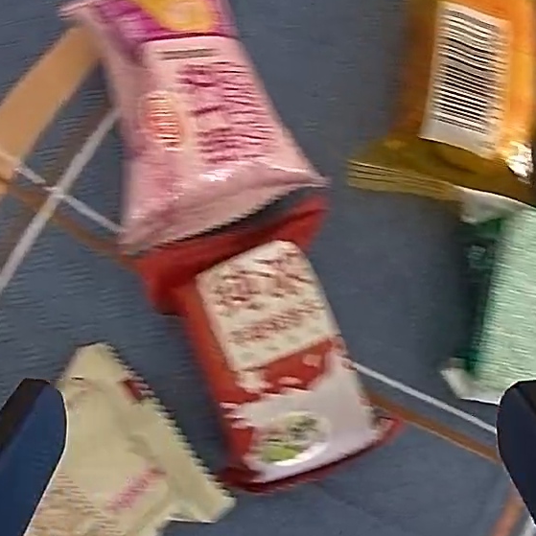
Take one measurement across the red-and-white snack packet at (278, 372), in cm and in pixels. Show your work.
Real size ≈ 7.5 cm
Edge pixels: (228, 231), (315, 472)
Size in pixels = √((315 - 228)² + (472 - 231)²) = 256 px
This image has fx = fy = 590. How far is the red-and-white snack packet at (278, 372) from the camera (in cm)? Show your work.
Distance from the camera = focal length · real size / size in pixels = 590 · 7.5 / 256 = 17.3 cm
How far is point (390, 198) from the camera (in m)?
0.21
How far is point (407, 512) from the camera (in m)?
0.17
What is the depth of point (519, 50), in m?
0.19
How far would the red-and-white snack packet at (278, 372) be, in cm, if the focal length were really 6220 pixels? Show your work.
Distance from the camera = focal length · real size / size in pixels = 6220 · 7.5 / 256 = 182.2 cm
